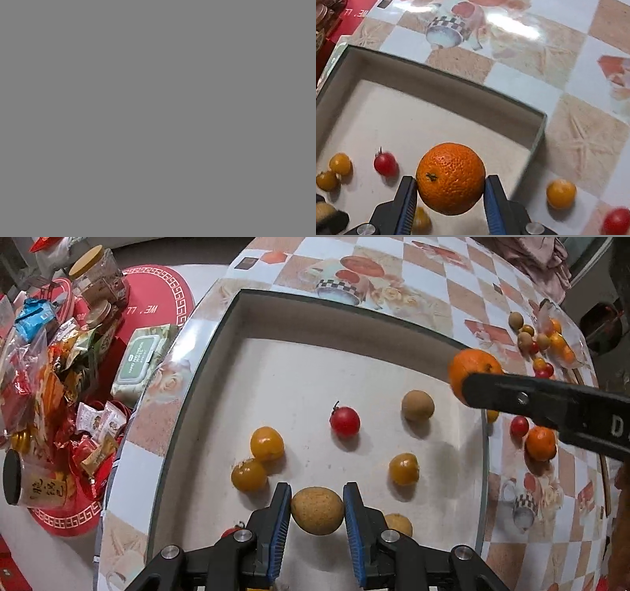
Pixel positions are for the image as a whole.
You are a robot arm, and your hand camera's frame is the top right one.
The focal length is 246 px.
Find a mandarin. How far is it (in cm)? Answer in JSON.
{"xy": [451, 179], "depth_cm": 10.5}
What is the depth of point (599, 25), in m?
0.185
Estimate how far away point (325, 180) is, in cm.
20.9
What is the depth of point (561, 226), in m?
0.156
